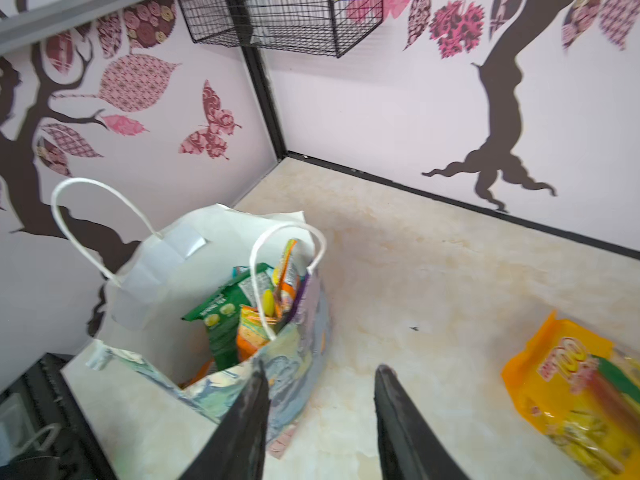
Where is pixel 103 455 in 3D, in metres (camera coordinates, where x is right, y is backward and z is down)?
(-0.334, -0.427, 0.310)

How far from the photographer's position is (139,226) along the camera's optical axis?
0.625 metres

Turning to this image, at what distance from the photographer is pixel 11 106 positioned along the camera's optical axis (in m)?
0.407

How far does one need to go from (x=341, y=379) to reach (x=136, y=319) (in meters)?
0.297

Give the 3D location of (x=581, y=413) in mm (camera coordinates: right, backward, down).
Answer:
(293, -311, 182)

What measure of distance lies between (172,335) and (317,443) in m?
0.242

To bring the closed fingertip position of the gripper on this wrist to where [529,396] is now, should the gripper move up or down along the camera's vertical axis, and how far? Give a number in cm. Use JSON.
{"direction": "down", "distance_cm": 12.8}

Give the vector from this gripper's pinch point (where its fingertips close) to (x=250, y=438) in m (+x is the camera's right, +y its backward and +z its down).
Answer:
(-0.018, 0.020, 0.005)

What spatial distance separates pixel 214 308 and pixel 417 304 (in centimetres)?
33.7

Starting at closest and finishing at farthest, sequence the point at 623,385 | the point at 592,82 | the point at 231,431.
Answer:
1. the point at 231,431
2. the point at 623,385
3. the point at 592,82

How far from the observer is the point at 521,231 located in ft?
1.749

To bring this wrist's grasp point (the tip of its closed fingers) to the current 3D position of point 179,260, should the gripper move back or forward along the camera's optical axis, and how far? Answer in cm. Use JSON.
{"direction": "forward", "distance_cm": 25.1}

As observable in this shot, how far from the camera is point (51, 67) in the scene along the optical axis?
0.424 m

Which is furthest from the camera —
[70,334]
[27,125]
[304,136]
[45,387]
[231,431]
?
[304,136]

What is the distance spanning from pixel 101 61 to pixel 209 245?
40.4 cm

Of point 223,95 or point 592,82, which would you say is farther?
point 223,95

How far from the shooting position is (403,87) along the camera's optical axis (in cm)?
54.7

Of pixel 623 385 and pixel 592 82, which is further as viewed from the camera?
pixel 592 82

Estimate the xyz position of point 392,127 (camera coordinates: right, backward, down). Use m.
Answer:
(0.169, -0.618, -0.247)

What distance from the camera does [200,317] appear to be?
33.3cm

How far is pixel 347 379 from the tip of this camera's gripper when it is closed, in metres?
0.369

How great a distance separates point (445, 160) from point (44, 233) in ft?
2.669

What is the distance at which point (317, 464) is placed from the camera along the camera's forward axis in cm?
37.4

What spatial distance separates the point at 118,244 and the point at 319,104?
22.60 inches

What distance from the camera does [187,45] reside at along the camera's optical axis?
0.568 metres

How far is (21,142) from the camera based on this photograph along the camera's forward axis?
0.430 meters

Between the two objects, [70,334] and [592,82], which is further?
[70,334]
